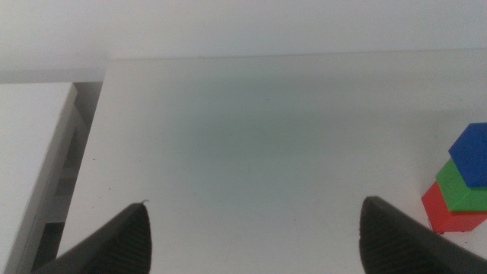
- the blue cube @ (467, 151) sideways correction: right: 23.7 cm
- L/R of the red cube @ (447, 221) w.r.t. gripper: right
- forward reach from the jaw tips to the red cube @ (447, 221): 25.1 cm
